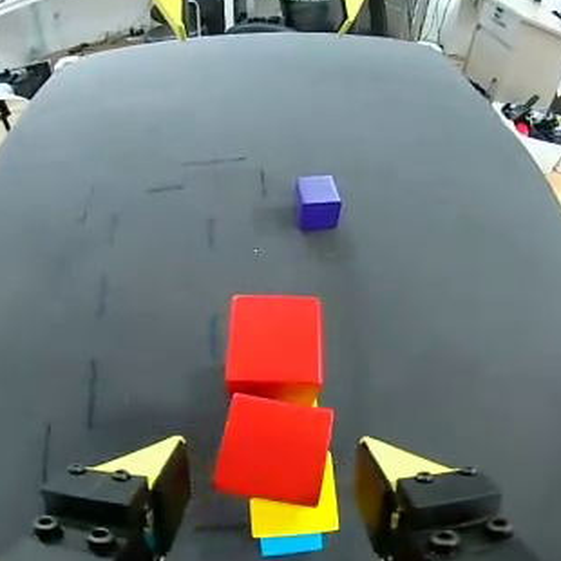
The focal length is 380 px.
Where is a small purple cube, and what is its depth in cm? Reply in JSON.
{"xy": [319, 201], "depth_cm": 27.6}
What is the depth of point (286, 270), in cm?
28.1
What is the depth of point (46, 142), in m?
0.380
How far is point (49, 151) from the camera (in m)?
0.369
